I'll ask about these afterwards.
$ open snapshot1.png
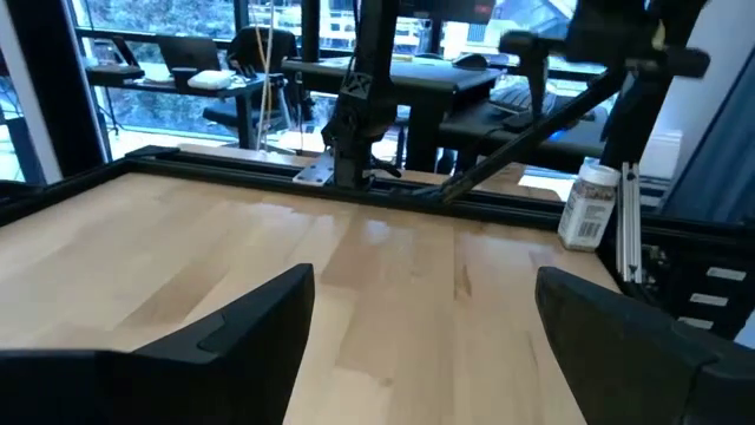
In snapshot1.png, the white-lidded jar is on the right.
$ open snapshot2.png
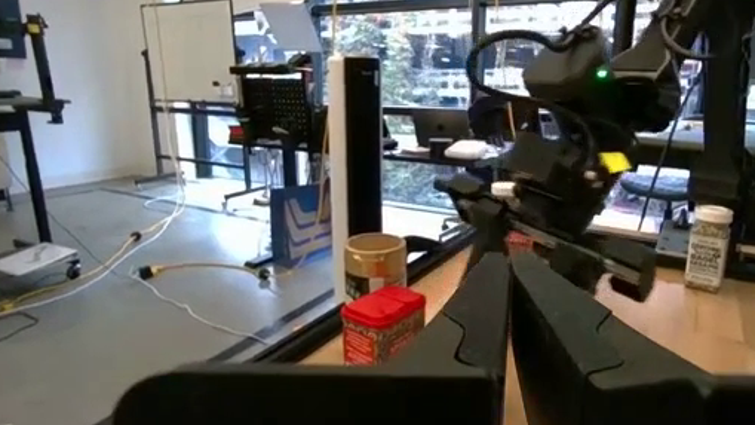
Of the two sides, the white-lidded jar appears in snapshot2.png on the right.
